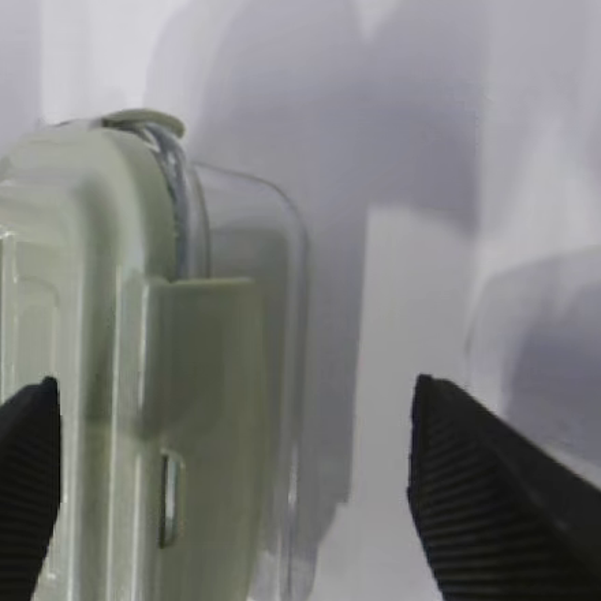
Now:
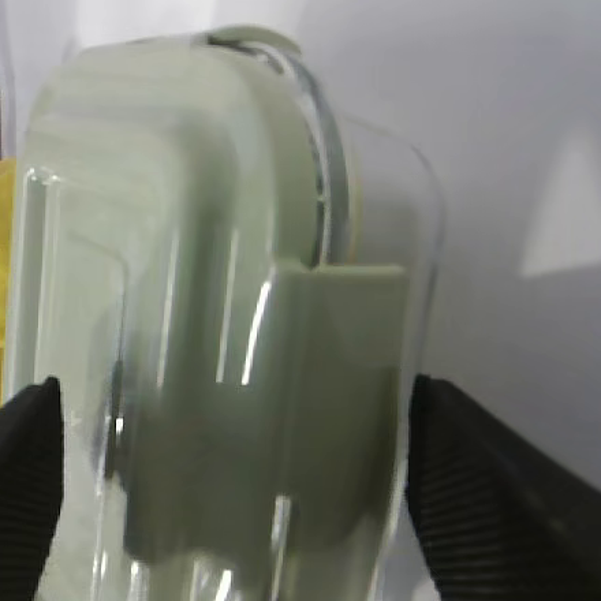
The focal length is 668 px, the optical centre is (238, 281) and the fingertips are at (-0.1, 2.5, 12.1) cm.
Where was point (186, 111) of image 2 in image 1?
[86, 176]
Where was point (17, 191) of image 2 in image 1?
out of view
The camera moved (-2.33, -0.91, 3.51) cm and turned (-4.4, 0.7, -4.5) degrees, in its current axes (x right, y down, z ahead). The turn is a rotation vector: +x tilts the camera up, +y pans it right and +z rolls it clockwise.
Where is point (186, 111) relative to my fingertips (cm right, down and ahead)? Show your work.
In image 1: (86, 176)
Lens distortion: small
Without the rotation = (86, 176) rotated by (4.4, -0.7, 4.5) degrees = (86, 110)
Parallax in x = 86 − 186 = -100 px
Pixels from centre = 86 − 238 = -152 px
Depth = (focal length × move right − pixels from centre × move ahead) ÷ parallax = (668 × (-2.33) − (-152) × 3.51) ÷ (-100) = (-1556.44 − (-533.52)) ÷ (-100) = -1022.92 ÷ (-100) = 10.2 cm
Right of the camera = (x − centre x) × depth ÷ focal length = (186 − 238) × 10.2 ÷ 668 = -0.8 cm
Down from the camera = (y − centre y) × depth ÷ focal length = (111 − 281) × 10.2 ÷ 668 = -2.6 cm
Offset = (right, down, depth) − fingertips = (-0.8, -2.6, 10.2) − (-0.1, 2.5, 12.1) = (-0.7, -5.1, -1.9) cm
Would closing now pinch that exact spot? no
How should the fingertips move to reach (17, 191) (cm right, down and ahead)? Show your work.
In image 1: out of view, so can't triangulate
Estimated depth ≈ 15.0 cm
Right of the camera = (x − centre x) × depth ÷ focal length = (17 − 238) × 15.0 ÷ 668 = -5.0 cm
Down from the camera = (y − centre y) × depth ÷ focal length = (191 − 281) × 15.0 ÷ 668 = -2.0 cm
Offset = (right, down, depth) − fingertips = (-5.0, -2.0, 15.0) − (-0.1, 2.5, 12.1) = (-4.9, -4.5, 2.9) cm
Would closing now pinch that exact spot? no
